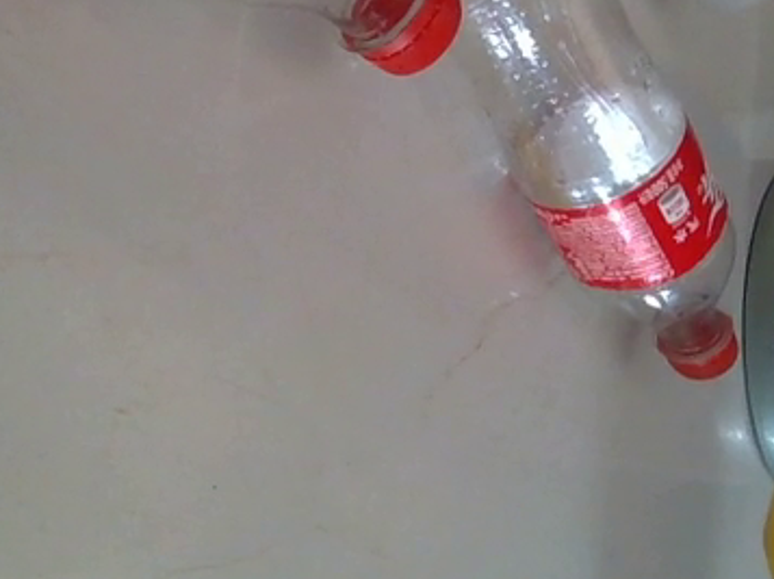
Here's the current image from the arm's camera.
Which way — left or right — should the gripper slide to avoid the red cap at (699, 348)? left
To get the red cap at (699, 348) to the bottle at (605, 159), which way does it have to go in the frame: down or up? up
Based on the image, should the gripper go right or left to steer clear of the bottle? left
